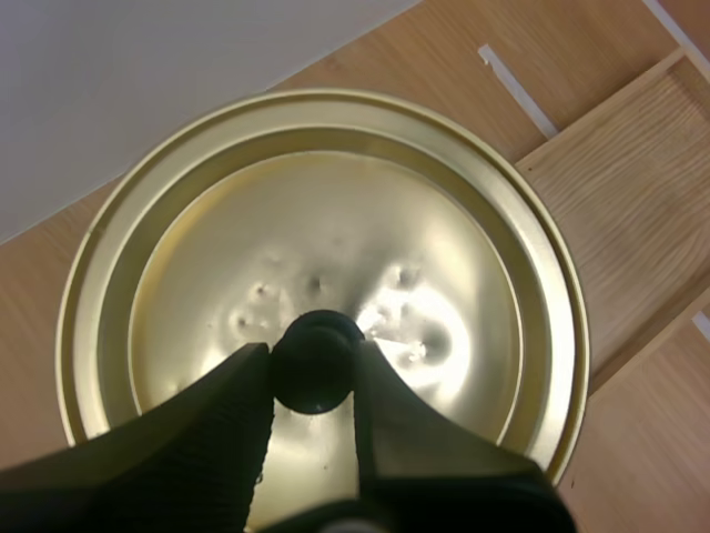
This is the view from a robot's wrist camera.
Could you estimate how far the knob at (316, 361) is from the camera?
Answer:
~11.4 cm
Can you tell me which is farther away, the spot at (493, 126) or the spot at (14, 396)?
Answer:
the spot at (493, 126)
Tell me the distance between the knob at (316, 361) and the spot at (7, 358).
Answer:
~24.4 cm
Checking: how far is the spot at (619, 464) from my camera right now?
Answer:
~29.8 cm
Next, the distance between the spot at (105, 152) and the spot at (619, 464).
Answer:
~40.6 cm
